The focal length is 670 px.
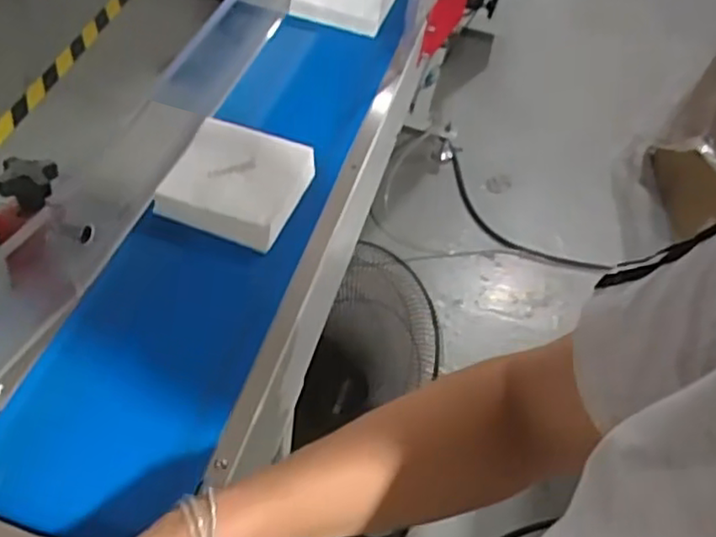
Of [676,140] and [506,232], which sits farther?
[506,232]

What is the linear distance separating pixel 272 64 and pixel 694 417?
77.9 centimetres

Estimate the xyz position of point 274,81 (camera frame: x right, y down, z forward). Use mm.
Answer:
(-113, -253, 906)

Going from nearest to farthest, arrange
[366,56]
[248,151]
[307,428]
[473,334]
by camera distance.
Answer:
[248,151] → [366,56] → [307,428] → [473,334]

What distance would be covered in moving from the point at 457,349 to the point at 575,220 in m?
0.69

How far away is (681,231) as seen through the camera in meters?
1.69

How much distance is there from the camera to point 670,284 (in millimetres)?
278

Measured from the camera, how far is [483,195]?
197.7cm

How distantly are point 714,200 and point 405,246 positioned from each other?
764 millimetres

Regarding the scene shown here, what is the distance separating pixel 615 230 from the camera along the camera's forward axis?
2.06m

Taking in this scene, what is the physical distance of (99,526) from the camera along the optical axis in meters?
0.46

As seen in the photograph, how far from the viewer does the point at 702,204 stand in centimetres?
167.5

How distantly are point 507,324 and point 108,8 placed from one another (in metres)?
1.66

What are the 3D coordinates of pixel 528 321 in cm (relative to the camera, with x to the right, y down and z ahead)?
(41.6, 13.0, 164.7)

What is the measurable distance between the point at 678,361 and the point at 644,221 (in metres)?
1.97

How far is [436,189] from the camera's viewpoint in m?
1.89

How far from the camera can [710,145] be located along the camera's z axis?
5.460 ft

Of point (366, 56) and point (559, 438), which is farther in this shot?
point (366, 56)

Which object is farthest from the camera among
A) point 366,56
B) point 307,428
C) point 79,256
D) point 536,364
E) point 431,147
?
point 431,147

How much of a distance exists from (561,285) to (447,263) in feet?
0.95

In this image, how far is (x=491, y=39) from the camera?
230.5 cm

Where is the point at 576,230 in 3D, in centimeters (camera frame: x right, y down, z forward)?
(66.5, -11.7, 205.6)

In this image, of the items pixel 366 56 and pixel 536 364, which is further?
pixel 366 56
